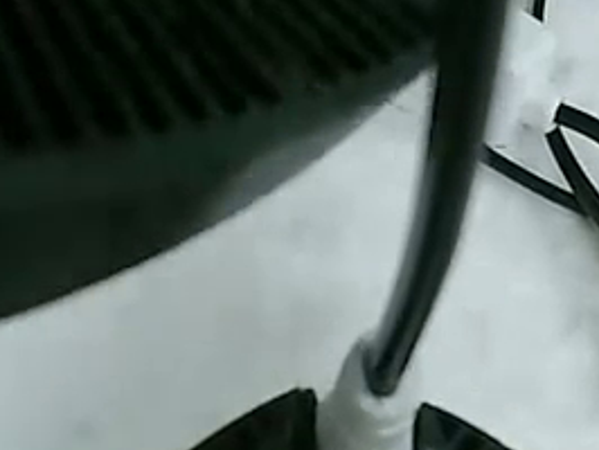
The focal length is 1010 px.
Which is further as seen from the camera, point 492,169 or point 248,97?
point 492,169

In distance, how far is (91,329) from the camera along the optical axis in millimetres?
224

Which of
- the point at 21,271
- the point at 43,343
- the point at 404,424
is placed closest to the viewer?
the point at 21,271

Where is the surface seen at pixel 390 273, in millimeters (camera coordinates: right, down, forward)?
(21, 11, 229)

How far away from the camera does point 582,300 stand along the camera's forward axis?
0.225m

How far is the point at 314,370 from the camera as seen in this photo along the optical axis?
0.714ft

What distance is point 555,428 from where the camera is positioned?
209 mm

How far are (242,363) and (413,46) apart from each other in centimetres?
13.9

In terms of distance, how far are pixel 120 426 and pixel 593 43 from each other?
0.504 feet

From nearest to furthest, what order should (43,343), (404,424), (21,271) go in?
1. (21,271)
2. (404,424)
3. (43,343)

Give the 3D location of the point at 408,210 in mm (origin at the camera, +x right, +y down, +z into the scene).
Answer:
(26, -4, 239)

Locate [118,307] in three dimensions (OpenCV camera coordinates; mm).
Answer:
(-39, 18, 227)

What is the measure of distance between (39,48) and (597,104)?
0.688ft

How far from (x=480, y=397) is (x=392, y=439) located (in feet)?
0.327

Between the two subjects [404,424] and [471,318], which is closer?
[404,424]

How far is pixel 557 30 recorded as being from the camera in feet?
0.875

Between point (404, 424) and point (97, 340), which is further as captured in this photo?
point (97, 340)

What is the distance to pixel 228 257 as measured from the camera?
233 millimetres

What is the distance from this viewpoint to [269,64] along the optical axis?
0.250 ft

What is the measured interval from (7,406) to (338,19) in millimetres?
155

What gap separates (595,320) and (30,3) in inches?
7.02

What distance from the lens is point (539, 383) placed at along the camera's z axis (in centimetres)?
21.5

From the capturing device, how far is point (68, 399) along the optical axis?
0.216 metres
